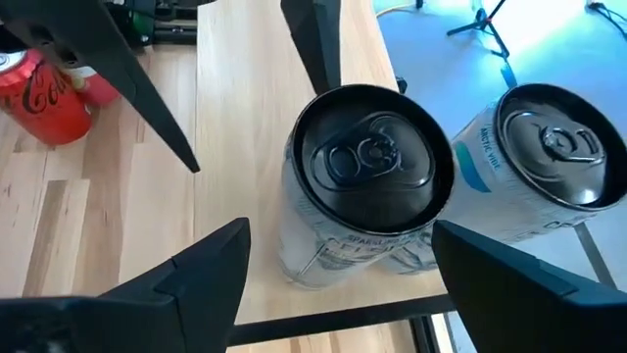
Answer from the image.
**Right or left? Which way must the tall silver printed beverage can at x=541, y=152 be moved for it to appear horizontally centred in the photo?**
left

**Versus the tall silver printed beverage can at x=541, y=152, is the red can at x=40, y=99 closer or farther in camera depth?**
farther

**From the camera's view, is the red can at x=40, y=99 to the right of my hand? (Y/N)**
N

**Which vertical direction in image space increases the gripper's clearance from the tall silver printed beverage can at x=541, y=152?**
down

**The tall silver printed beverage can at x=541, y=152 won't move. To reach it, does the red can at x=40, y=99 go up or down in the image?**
down

